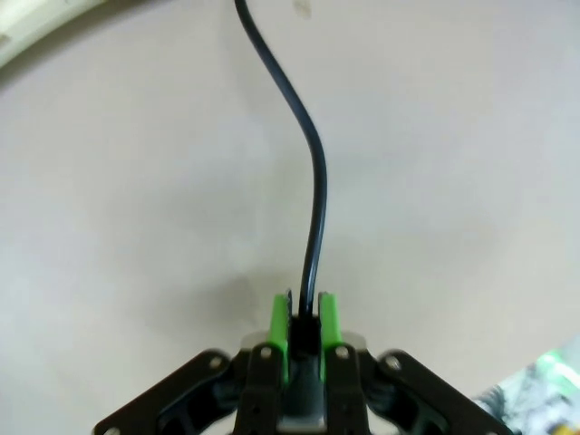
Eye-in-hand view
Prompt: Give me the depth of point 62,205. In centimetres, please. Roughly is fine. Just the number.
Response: 21

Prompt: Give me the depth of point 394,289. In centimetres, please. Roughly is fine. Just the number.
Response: 23

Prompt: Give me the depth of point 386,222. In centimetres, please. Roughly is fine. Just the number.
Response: 22

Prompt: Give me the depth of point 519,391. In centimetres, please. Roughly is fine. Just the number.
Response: 42

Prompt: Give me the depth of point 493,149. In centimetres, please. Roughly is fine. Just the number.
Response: 22

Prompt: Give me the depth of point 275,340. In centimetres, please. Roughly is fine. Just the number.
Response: 11

